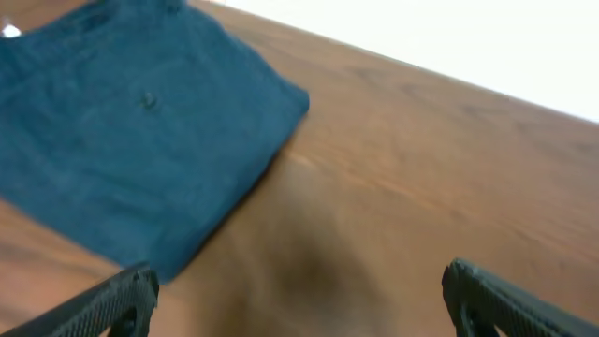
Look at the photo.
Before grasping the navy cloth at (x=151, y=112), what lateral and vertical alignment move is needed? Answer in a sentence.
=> It needs 0.131 m to the left and 0.001 m up.
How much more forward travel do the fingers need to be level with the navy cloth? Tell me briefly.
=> Around 0.186 m forward.
